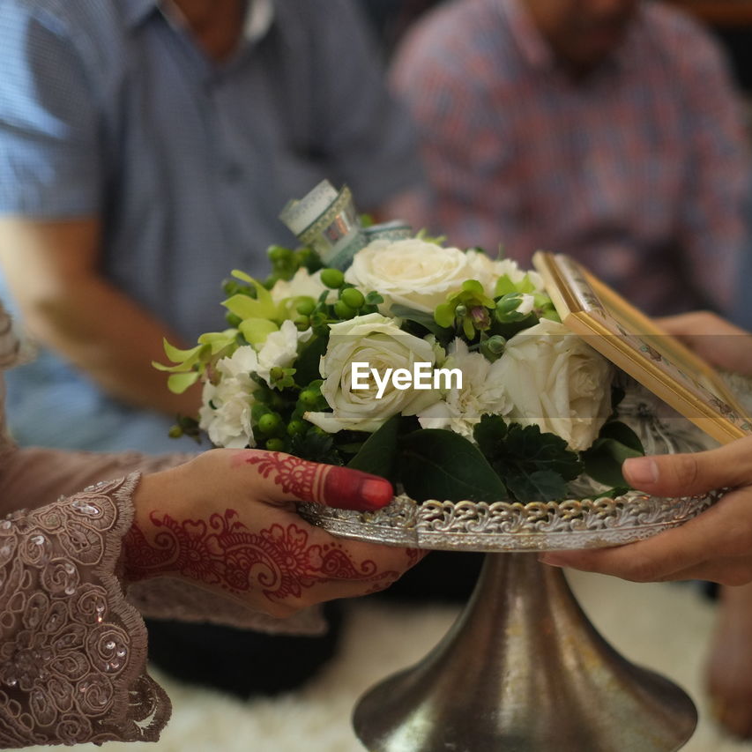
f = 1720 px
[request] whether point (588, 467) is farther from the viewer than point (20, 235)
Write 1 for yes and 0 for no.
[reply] 0
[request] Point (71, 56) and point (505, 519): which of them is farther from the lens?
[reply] Point (71, 56) is deeper.
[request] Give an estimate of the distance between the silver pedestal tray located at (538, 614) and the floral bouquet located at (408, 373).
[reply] I get 17.3 centimetres.
